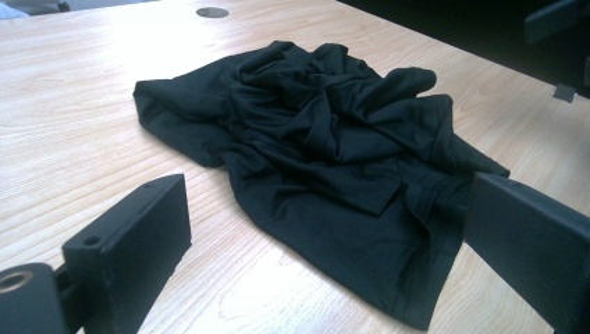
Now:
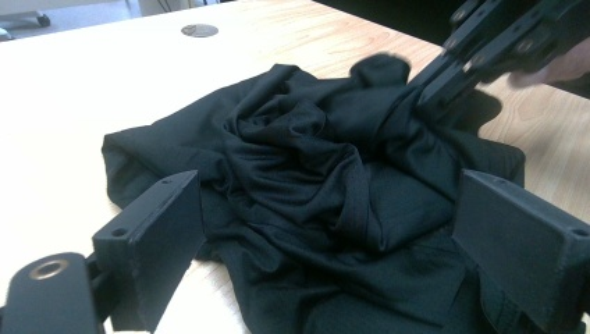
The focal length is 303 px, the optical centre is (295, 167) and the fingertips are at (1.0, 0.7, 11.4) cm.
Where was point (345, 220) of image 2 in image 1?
[311, 136]
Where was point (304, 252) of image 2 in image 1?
[280, 157]
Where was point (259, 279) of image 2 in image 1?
[248, 175]
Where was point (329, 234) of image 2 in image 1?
[301, 151]
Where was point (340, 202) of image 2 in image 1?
[309, 125]
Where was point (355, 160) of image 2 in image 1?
[323, 98]
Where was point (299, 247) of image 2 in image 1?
[278, 153]
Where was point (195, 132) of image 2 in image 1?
[206, 86]
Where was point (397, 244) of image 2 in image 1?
[350, 159]
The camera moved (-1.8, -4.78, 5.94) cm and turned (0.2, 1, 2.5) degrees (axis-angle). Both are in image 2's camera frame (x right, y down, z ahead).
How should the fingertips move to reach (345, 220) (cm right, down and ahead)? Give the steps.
In image 1: (311, 136)
Lens distortion: small
Without the rotation = (311, 136) rotated by (-0.2, -1, -2.5) degrees = (304, 137)
Parallax in y = 137 - 220 = -83 px
Pixels from centre = 137 - 167 = -30 px
Depth = (focal length × move down - pixels from centre × move ahead) / parallax = (303 × (-4.78) - (-30) × 5.94) / (-83) = (-1448.34 - (-178.2)) / (-83) = -1270.14 / (-83) = 15.3 cm
Right of the camera = (x - centre x) × depth / focal length = (345 - 295) × 15.3 / 303 = 2.5 cm
Down from the camera = (y - centre y) × depth / focal length = (220 - 167) × 15.3 / 303 = 2.7 cm
Offset = (right, down, depth) - fingertips = (2.5, 2.7, 15.3) - (1.0, 0.7, 11.4) = (1.5, 2.0, 3.9) cm
Would the fingertips close on that exact spot? no
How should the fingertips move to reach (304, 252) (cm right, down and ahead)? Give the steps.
In image 1: (280, 157)
Lens distortion: small
Without the rotation = (280, 157) rotated by (-0.2, -1, -2.5) degrees = (274, 159)
Parallax in y = 159 - 252 = -93 px
Pixels from centre = 159 - 167 = -8 px
Depth = (focal length × move down - pixels from centre × move ahead) / parallax = (303 × (-4.78) - (-8) × 5.94) / (-93) = (-1448.34 - (-47.52)) / (-93) = -1400.82 / (-93) = 15.1 cm
Right of the camera = (x - centre x) × depth / focal length = (304 - 295) × 15.1 / 303 = 0.4 cm
Down from the camera = (y - centre y) × depth / focal length = (252 - 167) × 15.1 / 303 = 4.2 cm
Offset = (right, down, depth) - fingertips = (0.4, 4.2, 15.1) - (1.0, 0.7, 11.4) = (-0.6, 3.5, 3.7) cm
Would the fingertips close on that exact spot? no
